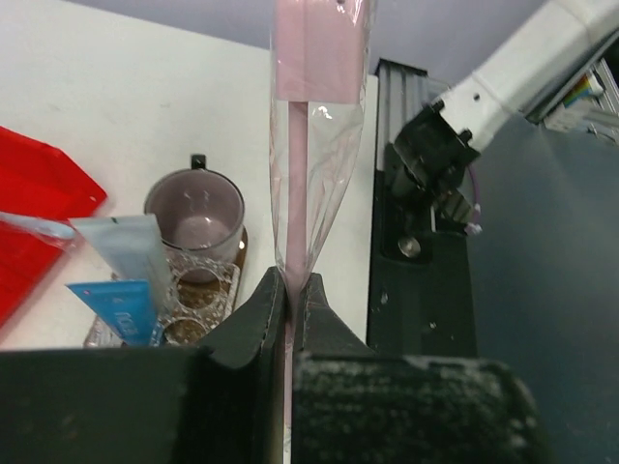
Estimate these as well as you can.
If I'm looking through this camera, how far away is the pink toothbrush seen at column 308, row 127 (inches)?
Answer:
4.0 in
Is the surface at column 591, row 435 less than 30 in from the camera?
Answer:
Yep
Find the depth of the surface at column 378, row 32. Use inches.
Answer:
25.5 in
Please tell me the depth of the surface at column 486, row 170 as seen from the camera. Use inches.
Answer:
24.1 in
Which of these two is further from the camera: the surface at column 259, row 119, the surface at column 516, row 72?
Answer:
The surface at column 259, row 119
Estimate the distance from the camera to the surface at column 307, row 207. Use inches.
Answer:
4.5 in
